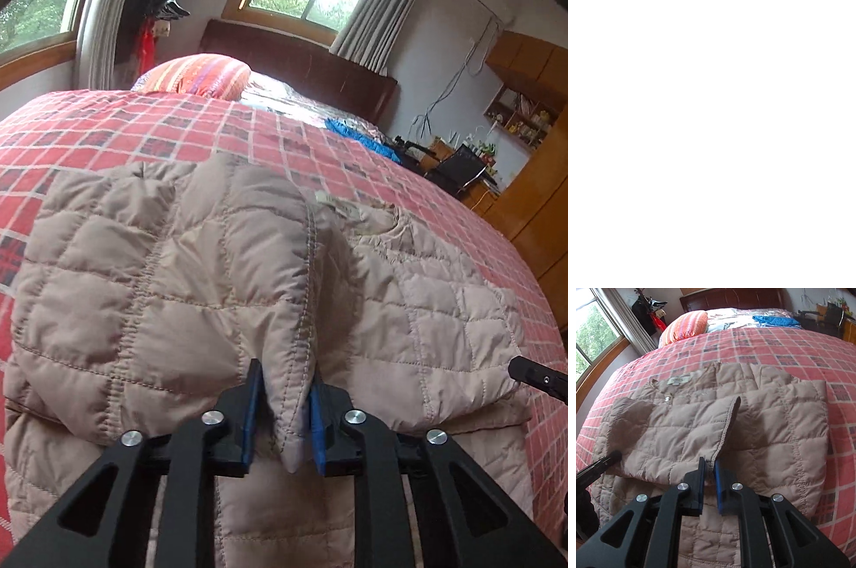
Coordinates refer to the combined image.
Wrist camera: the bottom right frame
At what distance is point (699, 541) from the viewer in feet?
0.390

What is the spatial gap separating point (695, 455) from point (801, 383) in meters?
0.187

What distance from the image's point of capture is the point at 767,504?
0.223ft

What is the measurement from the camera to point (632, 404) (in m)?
0.223

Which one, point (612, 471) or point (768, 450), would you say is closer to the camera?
point (768, 450)

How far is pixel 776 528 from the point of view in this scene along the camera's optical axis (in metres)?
0.048

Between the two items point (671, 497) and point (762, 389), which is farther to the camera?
point (762, 389)

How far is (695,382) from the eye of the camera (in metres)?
0.270

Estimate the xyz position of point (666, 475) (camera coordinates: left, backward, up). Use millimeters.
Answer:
(62, -150, -60)

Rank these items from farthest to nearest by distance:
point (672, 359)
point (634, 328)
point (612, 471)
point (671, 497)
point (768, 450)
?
point (634, 328) > point (672, 359) > point (612, 471) > point (768, 450) > point (671, 497)

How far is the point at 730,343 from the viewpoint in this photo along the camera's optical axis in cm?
33.9

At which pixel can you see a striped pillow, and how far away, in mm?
[685, 326], 978 mm

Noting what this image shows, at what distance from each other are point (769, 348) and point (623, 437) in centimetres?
40.3

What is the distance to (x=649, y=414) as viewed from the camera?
22.9 centimetres

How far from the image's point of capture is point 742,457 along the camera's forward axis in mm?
149

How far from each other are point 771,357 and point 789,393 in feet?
0.524

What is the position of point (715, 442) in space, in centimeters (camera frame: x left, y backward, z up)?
(0.1, -14.8, -1.6)
